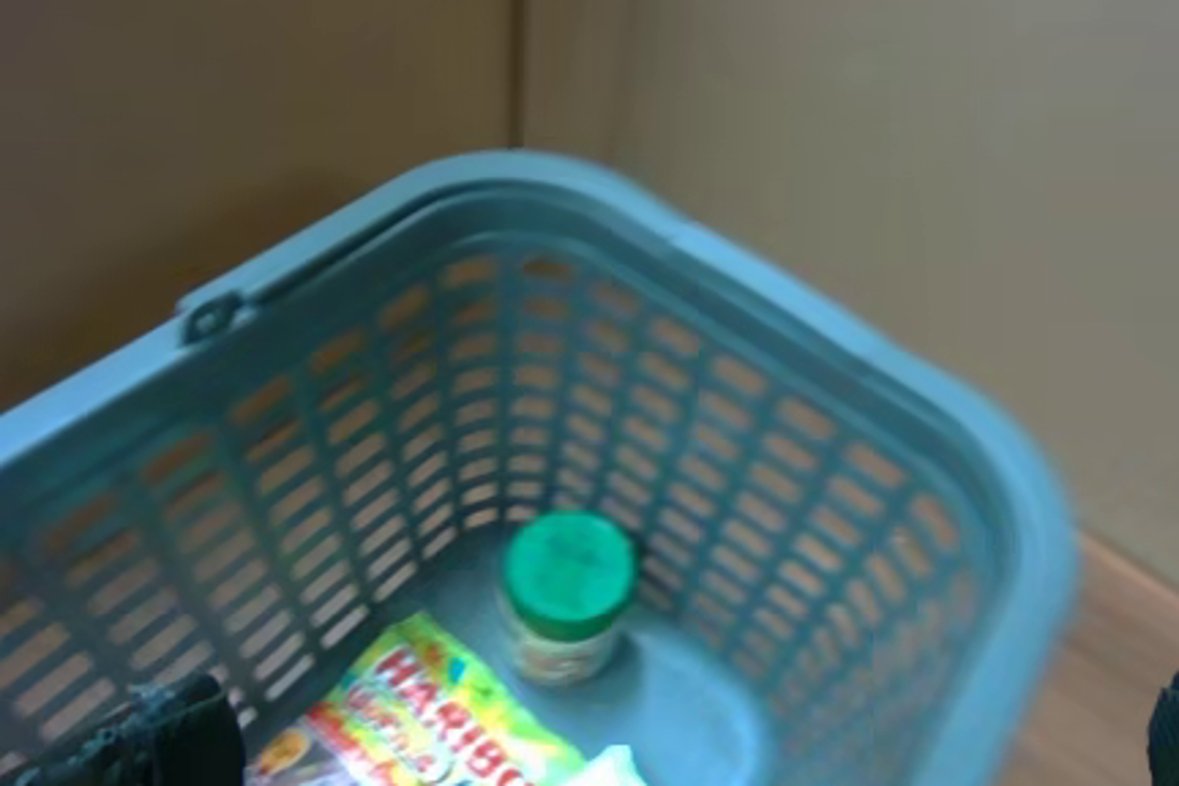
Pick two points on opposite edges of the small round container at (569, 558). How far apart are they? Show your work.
True size ≈ 6.2 cm
Edges: (503, 599), (629, 599)
Size in pixels = 629 − 503 = 126 px
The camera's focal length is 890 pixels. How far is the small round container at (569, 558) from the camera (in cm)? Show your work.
Depth = focal length × true size ÷ size in pixels = 890 × 6.2 ÷ 126 = 43.8 cm
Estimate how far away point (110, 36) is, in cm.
38.8
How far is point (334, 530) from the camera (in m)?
0.419
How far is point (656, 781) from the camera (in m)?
0.468
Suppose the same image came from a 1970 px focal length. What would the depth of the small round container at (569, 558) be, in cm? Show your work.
Depth = focal length × true size ÷ size in pixels = 1970 × 6.2 ÷ 126 = 96.9 cm
